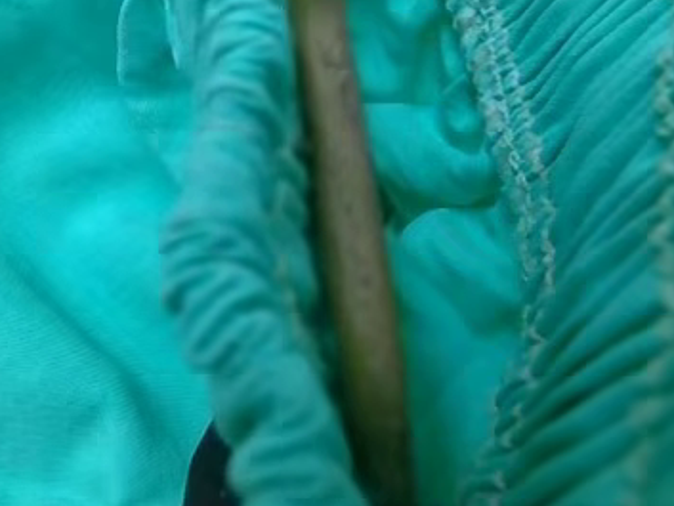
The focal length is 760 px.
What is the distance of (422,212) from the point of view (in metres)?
0.110

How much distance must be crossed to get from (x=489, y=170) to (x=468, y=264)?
14 millimetres

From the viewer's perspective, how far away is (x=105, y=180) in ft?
0.382

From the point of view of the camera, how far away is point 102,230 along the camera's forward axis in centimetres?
11.3

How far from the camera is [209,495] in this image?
77mm

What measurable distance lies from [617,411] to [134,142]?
0.261 feet

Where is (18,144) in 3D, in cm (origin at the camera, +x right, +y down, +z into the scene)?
(-5.1, -1.7, 11.7)

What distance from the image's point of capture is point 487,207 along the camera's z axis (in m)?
0.110

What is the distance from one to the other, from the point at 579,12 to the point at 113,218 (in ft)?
0.242

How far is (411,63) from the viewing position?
118 millimetres

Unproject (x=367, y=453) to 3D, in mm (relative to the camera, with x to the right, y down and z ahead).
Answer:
(4, 23, 88)

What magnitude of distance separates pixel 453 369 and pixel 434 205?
0.078ft

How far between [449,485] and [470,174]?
0.043 meters

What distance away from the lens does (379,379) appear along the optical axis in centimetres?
8.9

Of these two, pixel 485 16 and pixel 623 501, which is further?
pixel 485 16

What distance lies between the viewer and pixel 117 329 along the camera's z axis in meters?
0.107

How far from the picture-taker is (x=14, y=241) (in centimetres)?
11.3

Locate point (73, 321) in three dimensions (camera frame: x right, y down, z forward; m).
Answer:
(-0.039, 0.010, 0.110)
